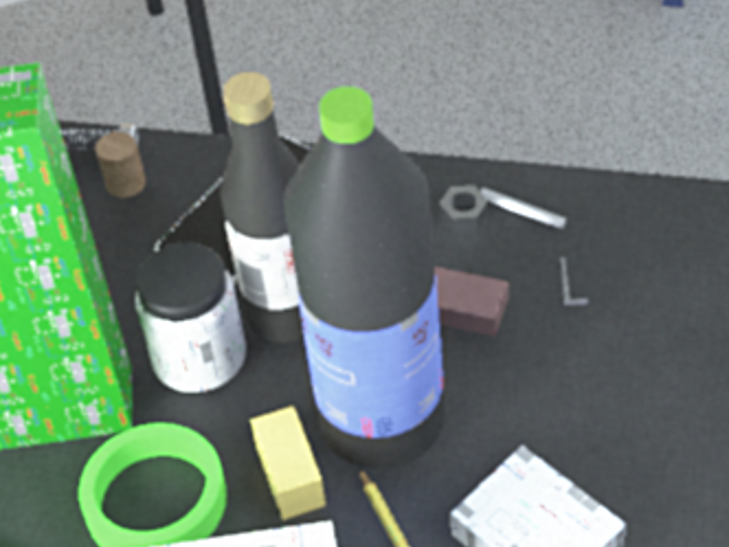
the camera and the spot at pixel (407,218) more than 1.4 feet apart?
A. Yes
B. No
-> A. Yes
Depth reading at the bottle at (260,209)?
A. 3.8 feet
B. 2.4 feet
-> A. 3.8 feet
Taking 20 feet as the threshold, is the spot at pixel (398,9) beyond it from the camera?
A. No
B. Yes
-> A. No
Depth estimate for the spot at pixel (253,469), please.
A. 3.9 feet
B. 2.7 feet
-> A. 3.9 feet
